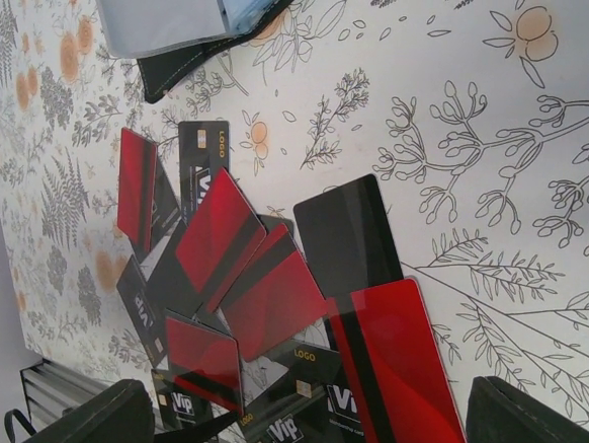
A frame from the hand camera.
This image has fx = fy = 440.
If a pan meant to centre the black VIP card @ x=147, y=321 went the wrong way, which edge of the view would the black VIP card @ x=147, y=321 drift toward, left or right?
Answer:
Left.
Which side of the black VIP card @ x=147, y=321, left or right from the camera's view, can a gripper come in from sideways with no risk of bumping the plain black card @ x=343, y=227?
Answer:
Left.
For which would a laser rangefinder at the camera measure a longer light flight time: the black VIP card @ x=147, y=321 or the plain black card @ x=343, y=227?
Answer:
The black VIP card.
